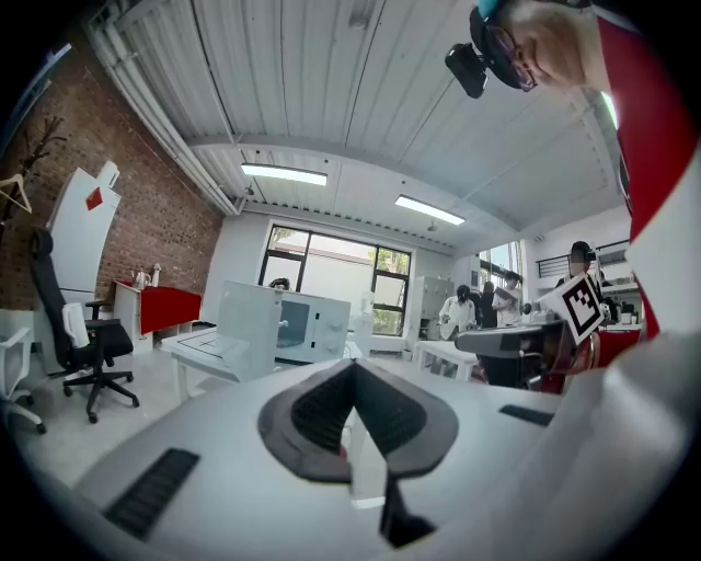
In this image, the depth of the microwave seen at (x=307, y=325) is roughly 0.56 m.
When the door seen at (x=251, y=325) and the spot at (x=243, y=215) are compared by camera distance, the farther is the spot at (x=243, y=215).
The distance from the camera to the spot at (x=245, y=347) is 0.33 m.
The spot at (x=456, y=232) and the spot at (x=249, y=322) differ in depth, and the closer of them is the spot at (x=249, y=322).
The depth at the spot at (x=374, y=287) is 3.91 m.
